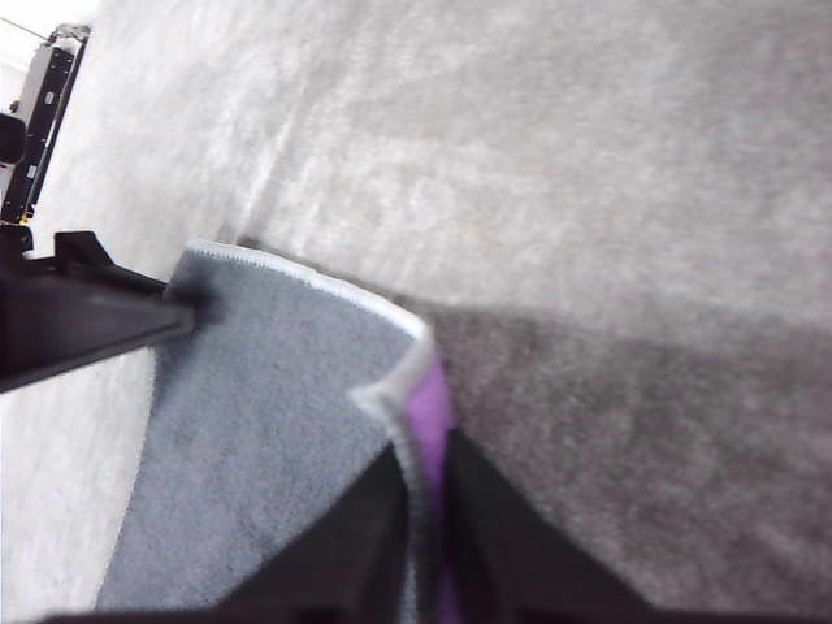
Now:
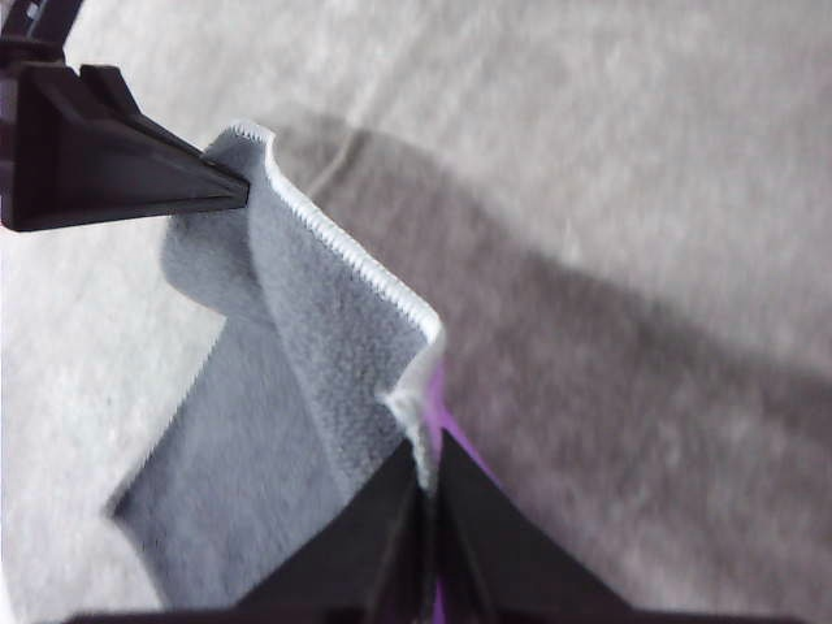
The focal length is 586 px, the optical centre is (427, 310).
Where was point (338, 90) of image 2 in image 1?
[217, 243]
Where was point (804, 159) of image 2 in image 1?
[578, 300]
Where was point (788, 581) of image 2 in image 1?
out of view
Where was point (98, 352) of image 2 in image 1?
[49, 527]
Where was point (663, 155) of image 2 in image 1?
[462, 300]
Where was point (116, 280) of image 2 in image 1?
[62, 448]
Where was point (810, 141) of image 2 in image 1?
[582, 278]
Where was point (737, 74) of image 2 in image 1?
[515, 208]
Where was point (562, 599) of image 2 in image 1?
on the gripper
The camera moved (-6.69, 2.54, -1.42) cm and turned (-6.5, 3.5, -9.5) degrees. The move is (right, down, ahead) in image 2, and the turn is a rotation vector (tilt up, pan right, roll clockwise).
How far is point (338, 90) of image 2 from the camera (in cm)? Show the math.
Match in image 1: (217, 243)
Lens distortion: small
Corrected for the turn = (217, 243) rotated by (6.5, -3.5, 9.5) degrees = (191, 134)
Shift in x = 191 − 338 = -147 px
Pixels from centre = 191 − 427 = -236 px
Depth = (focal length × move right − pixels from centre × move ahead) / shift = (586 × (-6.69) − (-236) × (-1.42)) / (-147) = (-3920.34 − 335.12) / (-147) = -4255.46 / (-147) = 28.9 cm
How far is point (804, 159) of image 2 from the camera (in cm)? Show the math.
Match in image 1: (578, 300)
Lens distortion: small
Corrected for the turn = (578, 300) rotated by (6.5, -3.5, 9.5) degrees = (546, 256)
Shift in x = 546 − 804 = -258 px
Pixels from centre = 546 − 427 = 119 px
Depth = (focal length × move right − pixels from centre × move ahead) / shift = (586 × (-6.69) − 119 × (-1.42)) / (-258) = (-3920.34 − (-168.98)) / (-258) = -3751.36 / (-258) = 14.5 cm
